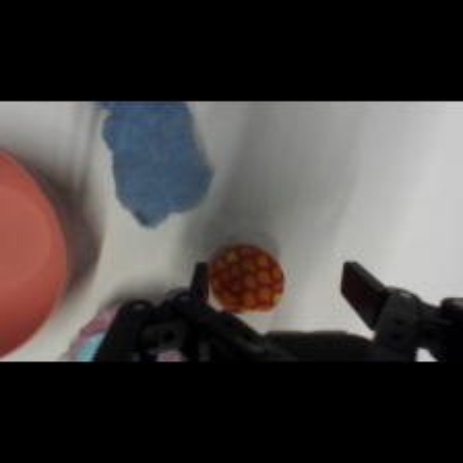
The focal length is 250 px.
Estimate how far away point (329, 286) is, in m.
0.275
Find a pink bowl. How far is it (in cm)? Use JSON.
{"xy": [25, 253], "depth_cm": 22.1}
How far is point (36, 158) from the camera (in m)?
0.214
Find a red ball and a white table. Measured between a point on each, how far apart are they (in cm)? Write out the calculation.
Red ball: at (247, 278), depth ≈ 20.2 cm
White table: at (342, 176), depth ≈ 25.5 cm
Gap across the image ≈ 13.8 cm
Depth gap = 25.5 − 20.2 = 5.3 cm
Straight-line distance = √(gap across the image² + depth gap²) = √(13.8² + 5.3²) = 14.8 cm
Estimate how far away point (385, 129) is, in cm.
25.3
